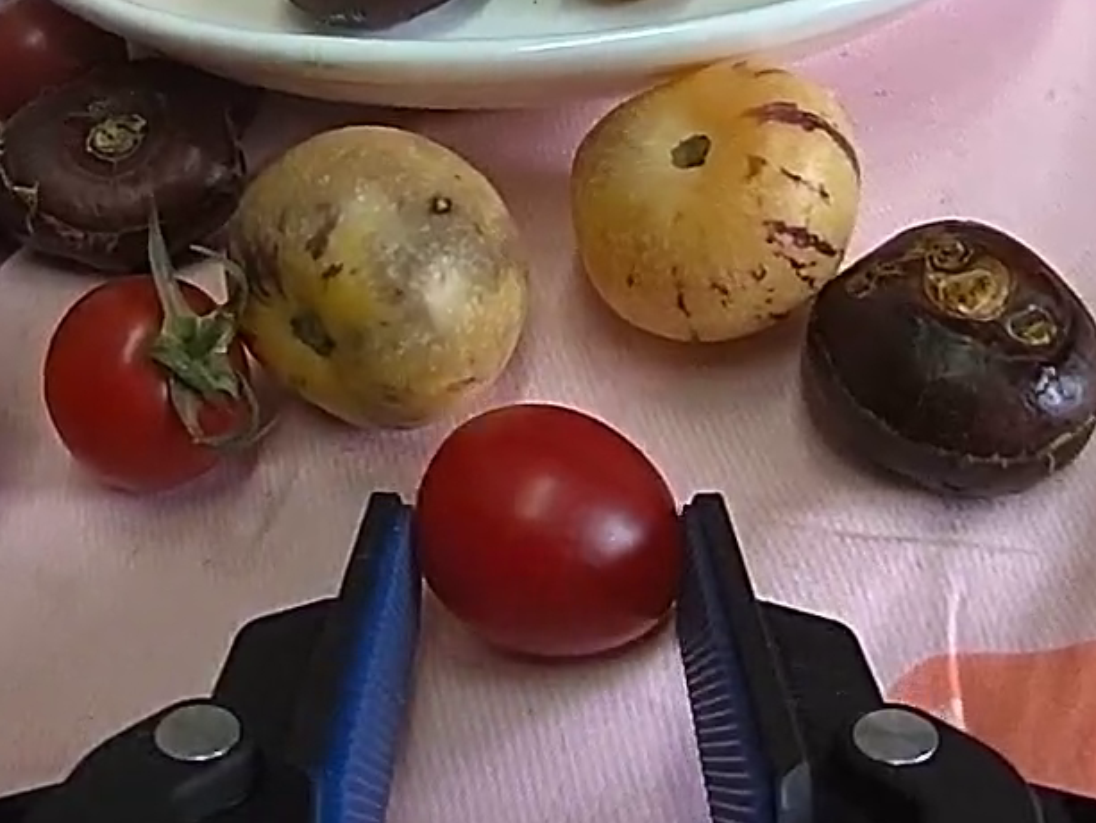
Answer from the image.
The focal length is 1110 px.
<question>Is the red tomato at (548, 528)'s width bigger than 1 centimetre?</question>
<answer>Yes</answer>
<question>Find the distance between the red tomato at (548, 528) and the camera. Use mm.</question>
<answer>114 millimetres</answer>
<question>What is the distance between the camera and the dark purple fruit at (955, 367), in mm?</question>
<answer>130 millimetres</answer>
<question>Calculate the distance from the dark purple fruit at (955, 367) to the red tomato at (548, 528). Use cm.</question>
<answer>5 centimetres</answer>
